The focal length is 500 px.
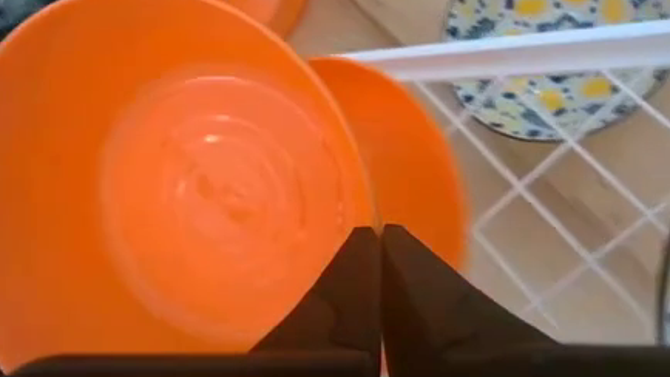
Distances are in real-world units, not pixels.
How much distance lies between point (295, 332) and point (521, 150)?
0.298 m

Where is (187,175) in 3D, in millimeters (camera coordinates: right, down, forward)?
(-43, -4, 146)

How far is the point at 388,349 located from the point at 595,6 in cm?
28.7

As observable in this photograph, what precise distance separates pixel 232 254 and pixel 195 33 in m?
0.062

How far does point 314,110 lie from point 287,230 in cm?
3.5

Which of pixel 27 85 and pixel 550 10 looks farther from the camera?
pixel 550 10

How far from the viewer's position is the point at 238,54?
0.125 metres

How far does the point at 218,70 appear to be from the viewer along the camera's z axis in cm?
13.3

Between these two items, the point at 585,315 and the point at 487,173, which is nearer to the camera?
the point at 585,315

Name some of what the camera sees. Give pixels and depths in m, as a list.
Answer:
- held bowl [148, 190]: 0.149 m

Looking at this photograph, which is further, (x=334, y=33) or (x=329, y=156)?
(x=334, y=33)

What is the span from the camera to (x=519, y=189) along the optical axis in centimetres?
33.1

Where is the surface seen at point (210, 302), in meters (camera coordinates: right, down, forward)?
(-0.037, 0.033, 0.148)

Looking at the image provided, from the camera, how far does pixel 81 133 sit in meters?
0.142

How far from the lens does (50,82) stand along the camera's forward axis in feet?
0.421

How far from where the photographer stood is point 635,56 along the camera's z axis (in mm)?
170

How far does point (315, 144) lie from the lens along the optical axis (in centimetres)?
13.2

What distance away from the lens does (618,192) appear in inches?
11.83
